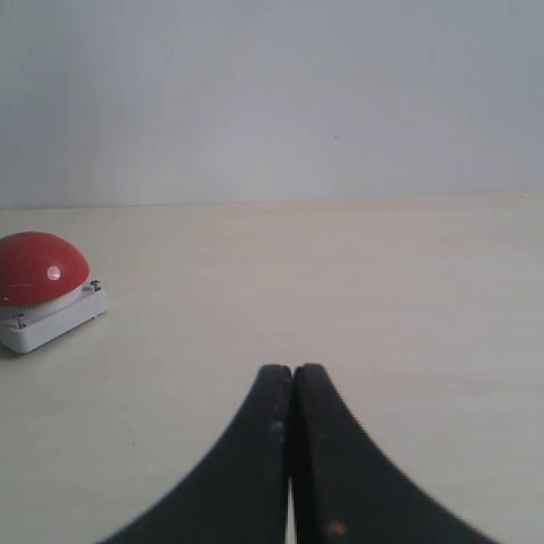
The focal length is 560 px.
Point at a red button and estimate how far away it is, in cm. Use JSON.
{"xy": [25, 269], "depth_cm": 43.9}
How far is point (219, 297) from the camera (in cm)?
51.1
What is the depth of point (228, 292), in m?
0.518
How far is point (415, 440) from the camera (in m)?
0.362
